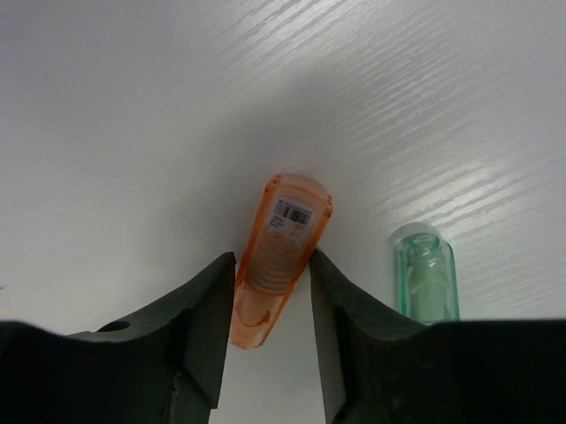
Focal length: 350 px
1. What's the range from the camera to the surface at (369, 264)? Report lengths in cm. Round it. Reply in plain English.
Around 15cm.
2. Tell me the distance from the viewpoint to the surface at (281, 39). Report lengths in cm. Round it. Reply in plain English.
Depth: 12cm.
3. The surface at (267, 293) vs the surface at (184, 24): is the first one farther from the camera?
Yes
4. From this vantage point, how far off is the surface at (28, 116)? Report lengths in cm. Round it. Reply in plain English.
Approximately 14cm.
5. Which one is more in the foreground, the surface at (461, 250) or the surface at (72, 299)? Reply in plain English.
The nearer one is the surface at (461, 250).
